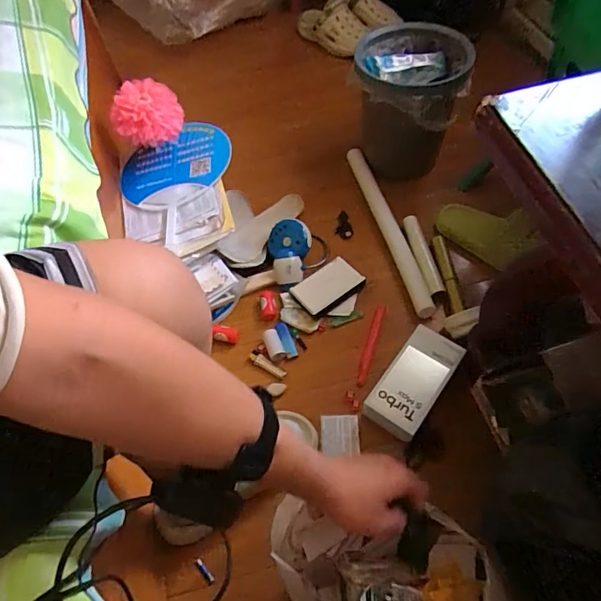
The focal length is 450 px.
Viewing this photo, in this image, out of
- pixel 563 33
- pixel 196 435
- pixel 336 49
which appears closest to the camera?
pixel 196 435

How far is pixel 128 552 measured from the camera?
2.242 feet

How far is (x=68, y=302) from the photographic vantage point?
0.25 meters

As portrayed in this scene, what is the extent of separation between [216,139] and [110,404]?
2.858 feet

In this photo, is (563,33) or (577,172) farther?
(563,33)

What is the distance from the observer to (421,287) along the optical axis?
904 mm

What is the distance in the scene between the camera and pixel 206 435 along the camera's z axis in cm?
30.3

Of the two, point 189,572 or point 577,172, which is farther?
point 189,572

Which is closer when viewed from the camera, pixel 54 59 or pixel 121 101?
pixel 54 59

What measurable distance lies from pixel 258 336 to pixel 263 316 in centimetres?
4.3

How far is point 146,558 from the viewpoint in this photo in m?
0.69

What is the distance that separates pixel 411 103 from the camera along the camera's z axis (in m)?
0.90

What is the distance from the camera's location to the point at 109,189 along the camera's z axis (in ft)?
3.44

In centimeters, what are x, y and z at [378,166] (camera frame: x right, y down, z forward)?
(19.1, -32.8, 110.0)

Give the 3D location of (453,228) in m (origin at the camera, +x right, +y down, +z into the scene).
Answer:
(0.338, -0.158, 0.994)

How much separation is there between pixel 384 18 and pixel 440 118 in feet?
1.81

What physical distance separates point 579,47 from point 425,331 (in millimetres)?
635

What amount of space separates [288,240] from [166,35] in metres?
0.98

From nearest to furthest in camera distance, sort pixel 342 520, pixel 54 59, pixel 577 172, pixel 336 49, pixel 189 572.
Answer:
1. pixel 342 520
2. pixel 577 172
3. pixel 189 572
4. pixel 54 59
5. pixel 336 49

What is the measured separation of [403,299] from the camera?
92.2 cm

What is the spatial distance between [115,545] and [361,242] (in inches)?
28.96

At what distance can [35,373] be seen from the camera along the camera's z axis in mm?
237

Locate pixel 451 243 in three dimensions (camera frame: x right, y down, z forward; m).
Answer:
(0.336, -0.127, 1.000)
